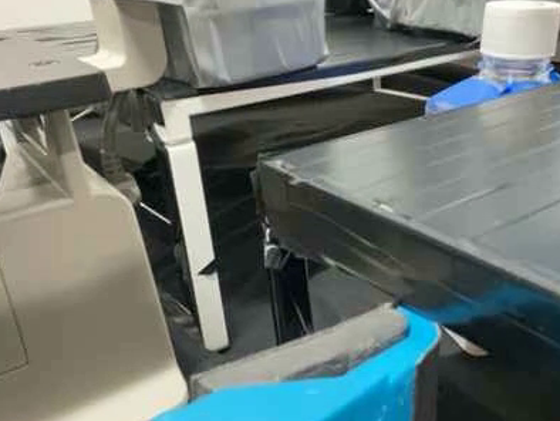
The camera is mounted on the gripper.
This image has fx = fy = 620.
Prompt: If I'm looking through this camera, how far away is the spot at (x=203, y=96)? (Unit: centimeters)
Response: around 33.3 centimetres

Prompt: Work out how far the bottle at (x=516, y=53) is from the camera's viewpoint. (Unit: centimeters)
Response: around 31.1 centimetres

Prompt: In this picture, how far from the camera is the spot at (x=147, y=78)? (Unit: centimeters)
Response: around 32.9 centimetres

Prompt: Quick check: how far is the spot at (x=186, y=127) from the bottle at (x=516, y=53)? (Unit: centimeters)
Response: around 17.4 centimetres

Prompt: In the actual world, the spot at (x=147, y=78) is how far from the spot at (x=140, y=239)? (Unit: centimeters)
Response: around 8.3 centimetres

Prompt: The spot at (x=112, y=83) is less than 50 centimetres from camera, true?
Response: yep

